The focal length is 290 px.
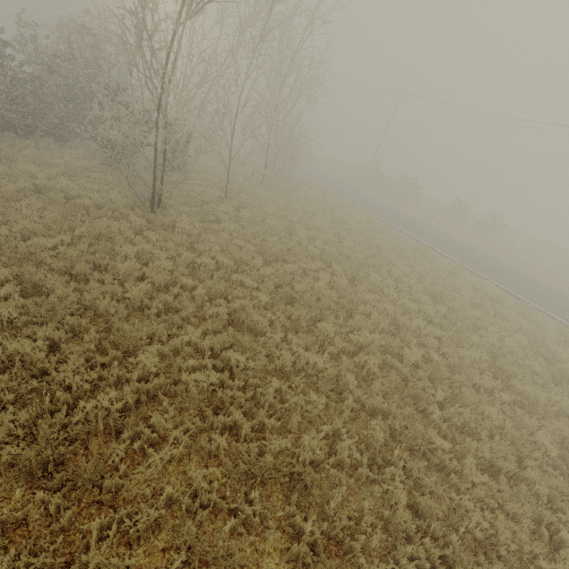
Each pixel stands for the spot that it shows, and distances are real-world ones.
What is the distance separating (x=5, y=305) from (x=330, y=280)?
8.83m

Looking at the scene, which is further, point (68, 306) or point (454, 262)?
point (454, 262)

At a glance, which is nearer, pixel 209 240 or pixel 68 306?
pixel 68 306

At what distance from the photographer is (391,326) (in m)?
9.17

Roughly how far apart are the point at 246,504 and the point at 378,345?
17.5 ft

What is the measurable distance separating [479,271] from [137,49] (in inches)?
785

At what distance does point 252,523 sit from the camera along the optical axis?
3980 millimetres

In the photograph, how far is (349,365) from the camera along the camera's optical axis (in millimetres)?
7031

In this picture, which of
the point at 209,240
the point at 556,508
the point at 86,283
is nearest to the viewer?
the point at 556,508

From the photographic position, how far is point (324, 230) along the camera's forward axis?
1576 centimetres

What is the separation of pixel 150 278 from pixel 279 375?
4.13m

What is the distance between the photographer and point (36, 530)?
3.17m

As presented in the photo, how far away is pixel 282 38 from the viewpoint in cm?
1705

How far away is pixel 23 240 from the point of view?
317 inches

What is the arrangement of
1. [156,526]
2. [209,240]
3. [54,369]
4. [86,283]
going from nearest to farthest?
[156,526]
[54,369]
[86,283]
[209,240]

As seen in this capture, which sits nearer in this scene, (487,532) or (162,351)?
(487,532)

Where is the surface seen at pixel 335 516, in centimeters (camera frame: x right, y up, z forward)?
(79, -357, 442)

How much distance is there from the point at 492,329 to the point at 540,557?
823cm

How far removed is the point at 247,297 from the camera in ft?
25.3

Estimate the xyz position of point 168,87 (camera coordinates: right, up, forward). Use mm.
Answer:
(-3943, 6689, 9724)

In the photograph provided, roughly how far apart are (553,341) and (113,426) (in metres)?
14.8

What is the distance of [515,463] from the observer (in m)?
5.59
